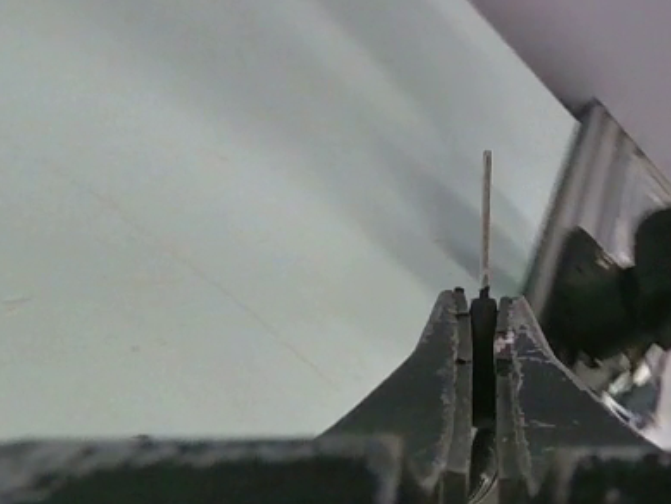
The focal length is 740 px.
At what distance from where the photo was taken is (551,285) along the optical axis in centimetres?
57.0

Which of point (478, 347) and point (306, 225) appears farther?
point (306, 225)

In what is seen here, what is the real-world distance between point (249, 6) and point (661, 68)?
1.434 ft

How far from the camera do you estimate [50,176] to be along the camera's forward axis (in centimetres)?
38.6

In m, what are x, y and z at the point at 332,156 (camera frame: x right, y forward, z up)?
(0.000, 0.504, 0.064)

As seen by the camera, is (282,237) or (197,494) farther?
(282,237)

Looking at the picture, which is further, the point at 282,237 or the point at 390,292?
the point at 390,292

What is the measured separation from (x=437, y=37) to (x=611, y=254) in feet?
0.828

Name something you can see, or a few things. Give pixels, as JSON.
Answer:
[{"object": "thin key", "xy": [485, 218]}]

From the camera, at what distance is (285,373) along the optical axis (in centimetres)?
41.3

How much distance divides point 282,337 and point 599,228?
0.367 metres

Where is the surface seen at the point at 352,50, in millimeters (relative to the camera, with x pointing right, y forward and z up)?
(14, 563, 151)

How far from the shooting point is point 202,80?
465 millimetres

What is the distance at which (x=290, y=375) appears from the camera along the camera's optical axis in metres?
0.414

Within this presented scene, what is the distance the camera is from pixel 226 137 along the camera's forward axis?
459mm

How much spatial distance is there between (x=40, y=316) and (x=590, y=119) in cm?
57.5

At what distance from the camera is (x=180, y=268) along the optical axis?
0.405m

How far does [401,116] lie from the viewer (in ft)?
1.855
